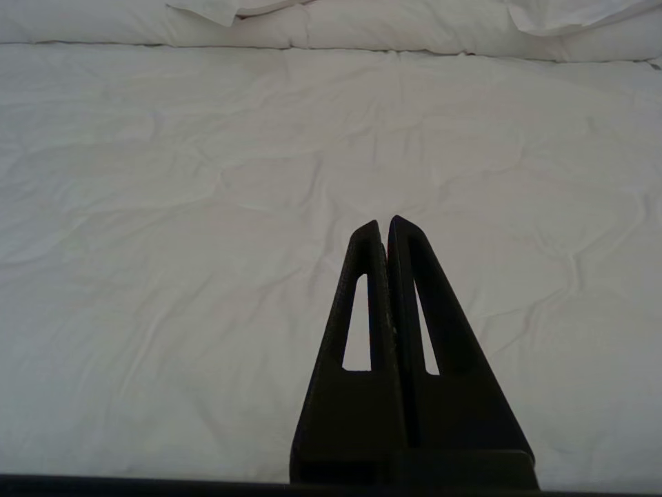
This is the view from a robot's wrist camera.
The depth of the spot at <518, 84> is 93.9 cm.
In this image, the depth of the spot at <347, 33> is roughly 103.5 cm.
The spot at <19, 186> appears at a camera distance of 57.8 cm.
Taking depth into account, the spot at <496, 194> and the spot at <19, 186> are 62.7 cm apart.
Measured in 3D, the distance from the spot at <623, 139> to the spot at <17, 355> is 91.7 cm.
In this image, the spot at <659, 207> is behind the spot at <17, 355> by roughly 21.7 cm.
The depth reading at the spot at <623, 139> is 76.8 cm.
